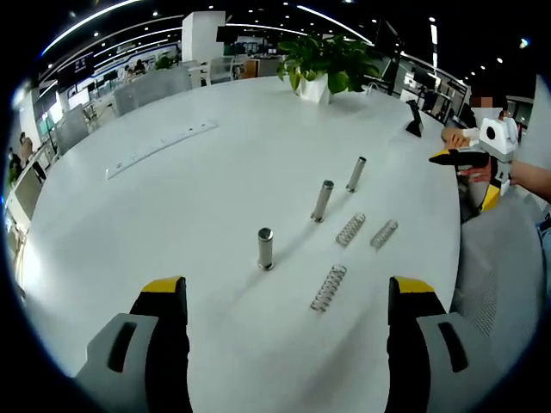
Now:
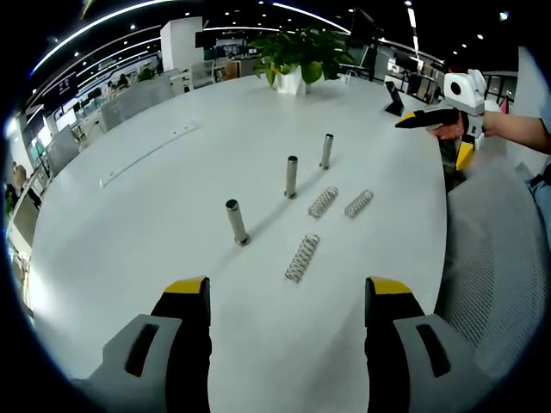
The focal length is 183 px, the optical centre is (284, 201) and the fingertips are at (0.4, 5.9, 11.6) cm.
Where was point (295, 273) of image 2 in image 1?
[321, 305]
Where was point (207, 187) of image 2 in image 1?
[225, 197]
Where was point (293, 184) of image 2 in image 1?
[323, 208]
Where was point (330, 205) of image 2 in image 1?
[356, 232]
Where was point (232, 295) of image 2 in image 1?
[253, 321]
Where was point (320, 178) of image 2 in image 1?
[347, 201]
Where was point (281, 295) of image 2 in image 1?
[306, 325]
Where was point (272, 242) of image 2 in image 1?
[297, 269]
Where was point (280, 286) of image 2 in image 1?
[305, 317]
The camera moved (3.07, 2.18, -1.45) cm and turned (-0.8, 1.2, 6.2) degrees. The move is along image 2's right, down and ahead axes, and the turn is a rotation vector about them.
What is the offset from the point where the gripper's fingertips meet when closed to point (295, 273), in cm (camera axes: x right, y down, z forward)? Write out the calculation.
Match in image 1: (321, 305)
Lens distortion: too large to triangulate
Depth by eye ≈ 17.1 cm
Right of the camera ≈ 1.1 cm
Down from the camera ≈ 7.1 cm
From the fingertips = (right, down, depth) − fingertips = (1.1, 7.1, 17.1) − (0.4, 5.9, 11.6) = (0.7, 1.2, 5.5) cm
Between the fingers? no
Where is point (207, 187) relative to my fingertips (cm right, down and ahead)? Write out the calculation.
Match in image 1: (225, 197)
Lens distortion: too large to triangulate
Depth by eye ≈ 25.4 cm
Right of the camera ≈ -11.5 cm
Down from the camera ≈ -2.2 cm
From the fingertips = (right, down, depth) − fingertips = (-11.5, -2.2, 25.4) − (0.4, 5.9, 11.6) = (-11.9, -8.1, 13.8) cm
Between the fingers? no
